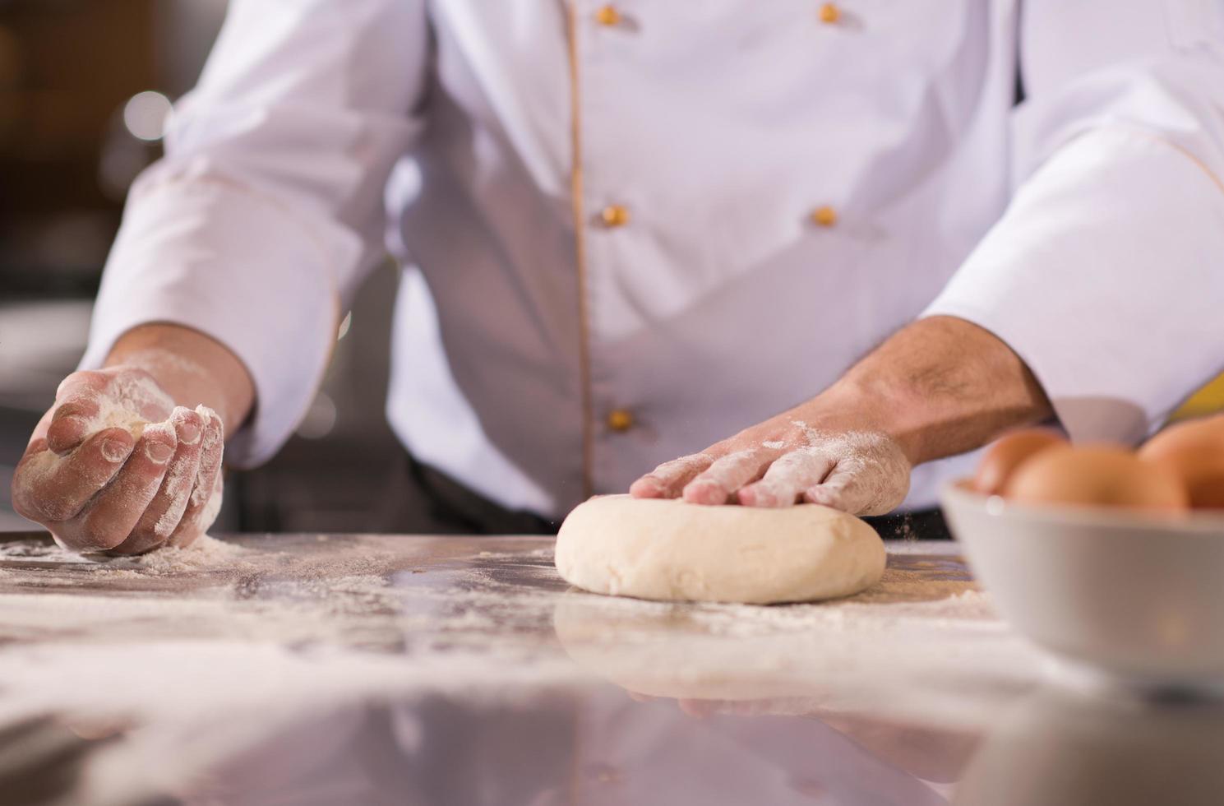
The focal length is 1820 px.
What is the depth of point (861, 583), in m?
0.760
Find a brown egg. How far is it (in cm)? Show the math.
Pixel: (1096, 479)
Opposite edges: (1013, 474), (1185, 488)
Size in pixels = √((1185 − 1013)² + (488 − 474)²) = 173 px
True size ≈ 5.6 cm
Depth = focal length × true size ÷ size in pixels = 1820 × 5.6 ÷ 173 = 58.9 cm
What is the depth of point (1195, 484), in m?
0.612
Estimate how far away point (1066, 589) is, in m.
0.590
